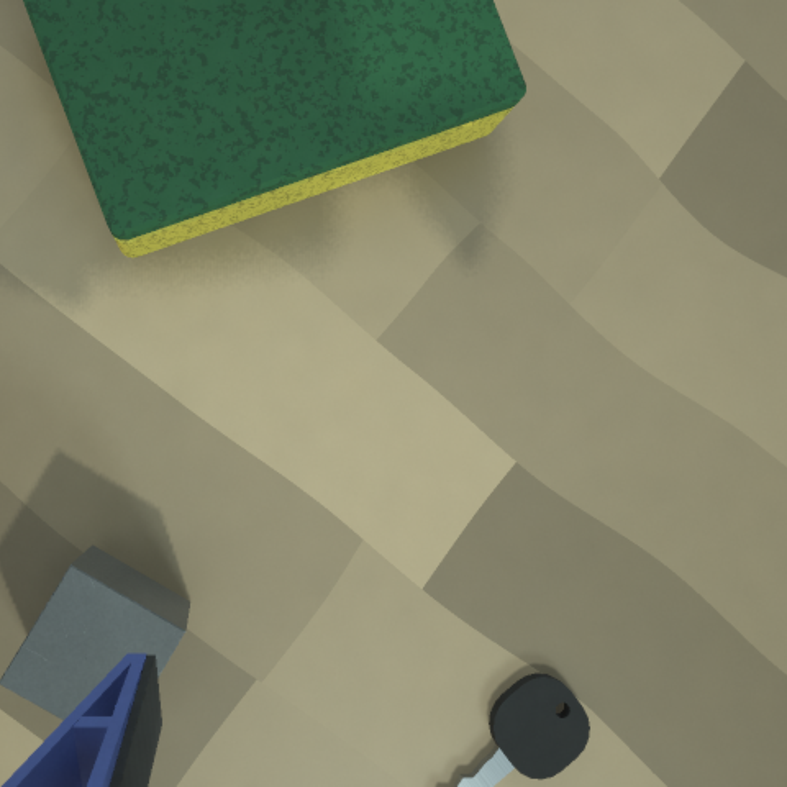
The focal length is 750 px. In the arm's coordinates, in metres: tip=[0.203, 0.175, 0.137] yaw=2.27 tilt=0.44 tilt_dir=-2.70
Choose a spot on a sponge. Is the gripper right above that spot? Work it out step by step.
Sponge: pixel (263, 99)
Going straight down, the gripper lands at: (355, 570)
Error right in the picture ≈ -0.025 m
Error up in the picture ≈ 0.114 m
Picture right, in the arm's axes = (cos(yaw), sin(yaw)) = (cos(2.27), sin(2.27)) = (-0.644, 0.765)
Picture up, in the arm's axes = (-sin(yaw), cos(yaw)) = (-0.765, -0.644)
Move = error right × picture right + error up × picture up = -0.025 × (-0.644, 0.765) + 0.114 × (-0.765, -0.644) = (-0.071, -0.093) m
Target = tip + move = (0.203, 0.175) + (-0.071, -0.093) = (0.132, 0.082) m
Distance to move = √((-0.071)² + (-0.093)²) = 0.117 m
Lined up (within 0.02 m)? 0.117 ≥ 0.02, so no
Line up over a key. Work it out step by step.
Key: pixel (532, 732)
Going straight down, the gripper lands at: (355, 570)
Error right in the picture ≈ 0.046 m
Error up in the picture ≈ -0.042 m
Picture right, in the arm's axes = (cos(yaw), sin(yaw)) = (cos(2.27), sin(2.27)) = (-0.644, 0.765)
Picture up, in the arm's axes = (-sin(yaw), cos(yaw)) = (-0.765, -0.644)
Move = error right × picture right + error up × picture up = 0.046 × (-0.644, 0.765) + (-0.042) × (-0.765, -0.644) = (0.003, 0.062) m
Target = tip + move = (0.203, 0.175) + (0.003, 0.062) = (0.206, 0.237) m
Distance to move = √(0.003² + 0.062²) = 0.062 m
Lined up already (within 0.02 m)? 0.062 ≥ 0.02, so no
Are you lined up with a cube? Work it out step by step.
Cube: pixel (94, 632)
Going straight down, the gripper lands at: (355, 570)
Error right in the picture ≈ -0.063 m
Error up in the picture ≈ -0.006 m
Picture right, in the arm's axes = (cos(yaw), sin(yaw)) = (cos(2.27), sin(2.27)) = (-0.644, 0.765)
Picture up, in the arm's axes = (-sin(yaw), cos(yaw)) = (-0.765, -0.644)
Move = error right × picture right + error up × picture up = -0.063 × (-0.644, 0.765) + (-0.006) × (-0.765, -0.644) = (0.045, -0.044) m
Target = tip + move = (0.203, 0.175) + (0.045, -0.044) = (0.248, 0.131) m
Distance to move = √(0.045² + (-0.044)²) = 0.063 m
Lined up (within 0.02 m)? 0.063 ≥ 0.02, so no
